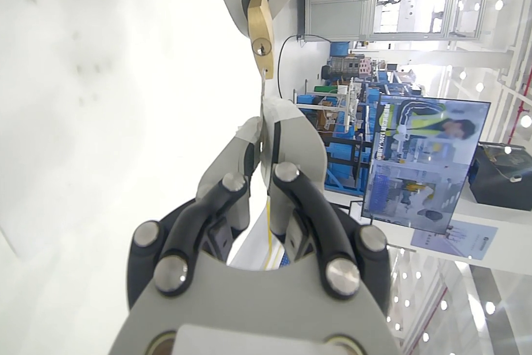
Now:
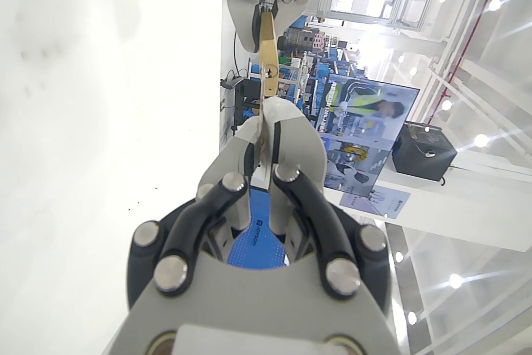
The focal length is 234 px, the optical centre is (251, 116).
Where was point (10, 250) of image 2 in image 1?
[56, 255]
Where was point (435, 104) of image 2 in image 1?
[512, 121]
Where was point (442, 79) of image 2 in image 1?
[516, 92]
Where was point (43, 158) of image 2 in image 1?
[92, 166]
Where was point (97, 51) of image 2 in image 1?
[142, 69]
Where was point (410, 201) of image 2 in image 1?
[497, 238]
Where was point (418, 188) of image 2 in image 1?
[506, 221]
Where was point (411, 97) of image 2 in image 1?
[481, 113]
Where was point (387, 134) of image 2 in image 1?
[459, 158]
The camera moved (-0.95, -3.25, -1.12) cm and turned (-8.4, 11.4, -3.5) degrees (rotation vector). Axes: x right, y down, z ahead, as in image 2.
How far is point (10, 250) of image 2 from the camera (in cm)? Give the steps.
Match in image 1: (56, 255)
Lens distortion: too large to triangulate
Depth ≈ 19.6 cm
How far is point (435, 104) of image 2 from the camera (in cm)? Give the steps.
Match in image 1: (512, 121)
Lens distortion: too large to triangulate
Depth ≈ 416.0 cm
